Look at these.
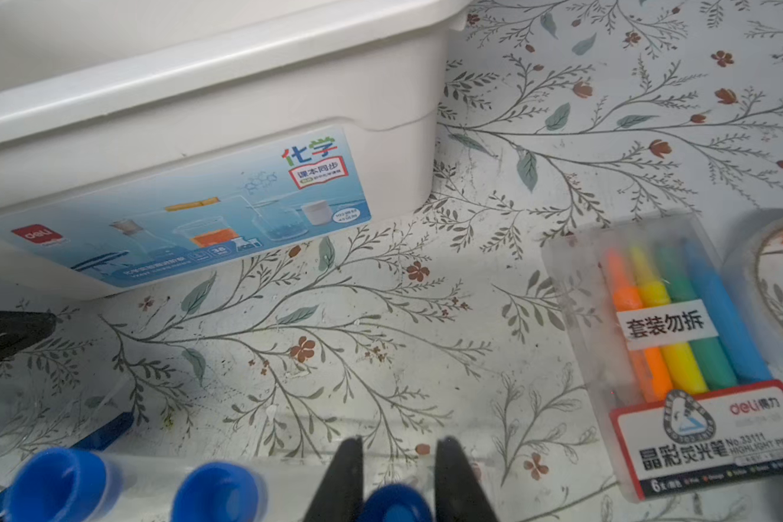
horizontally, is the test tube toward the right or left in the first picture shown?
left

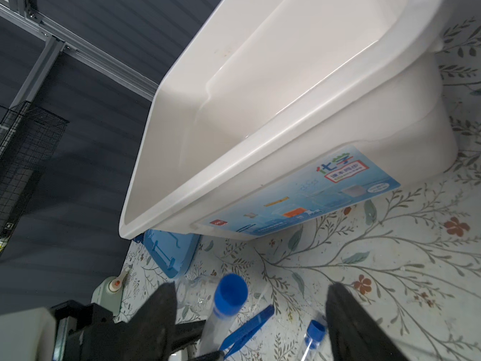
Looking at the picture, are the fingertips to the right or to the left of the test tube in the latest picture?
left

